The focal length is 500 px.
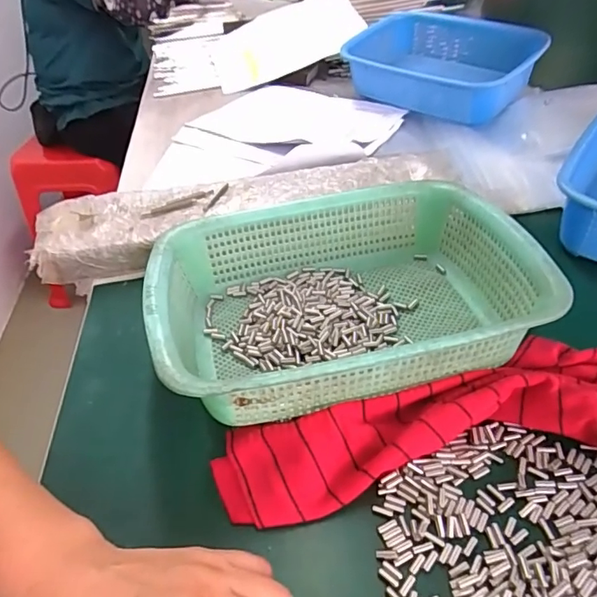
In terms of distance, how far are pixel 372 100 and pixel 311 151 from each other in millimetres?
254

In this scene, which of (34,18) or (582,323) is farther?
(34,18)

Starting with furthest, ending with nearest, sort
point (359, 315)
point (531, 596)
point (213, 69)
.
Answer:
point (213, 69), point (359, 315), point (531, 596)

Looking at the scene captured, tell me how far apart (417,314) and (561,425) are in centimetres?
15.4

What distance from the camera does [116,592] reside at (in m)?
0.232

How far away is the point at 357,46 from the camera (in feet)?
2.846

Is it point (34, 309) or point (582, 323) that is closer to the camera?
point (582, 323)

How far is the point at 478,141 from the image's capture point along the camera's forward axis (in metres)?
0.715

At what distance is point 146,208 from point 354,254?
9.22 inches

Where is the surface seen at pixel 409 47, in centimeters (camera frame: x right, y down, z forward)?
(19.9, -44.7, 90.2)

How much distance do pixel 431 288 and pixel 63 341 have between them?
1.497m

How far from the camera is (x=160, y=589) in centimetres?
23.3

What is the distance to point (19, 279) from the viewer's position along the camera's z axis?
1.617 m

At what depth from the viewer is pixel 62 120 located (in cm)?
132.2

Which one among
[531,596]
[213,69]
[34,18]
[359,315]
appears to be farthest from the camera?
[34,18]

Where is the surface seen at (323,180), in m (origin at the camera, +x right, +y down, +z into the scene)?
(0.029, -0.138, 0.588)

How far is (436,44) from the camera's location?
88.7 centimetres

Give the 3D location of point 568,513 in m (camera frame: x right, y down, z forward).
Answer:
(0.170, 0.136, 0.309)

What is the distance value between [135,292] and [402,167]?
33.5 centimetres

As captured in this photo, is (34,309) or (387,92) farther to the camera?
(34,309)

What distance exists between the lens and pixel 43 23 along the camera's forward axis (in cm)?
119.0

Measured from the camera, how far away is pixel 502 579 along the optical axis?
0.921ft

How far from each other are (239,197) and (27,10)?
993 mm
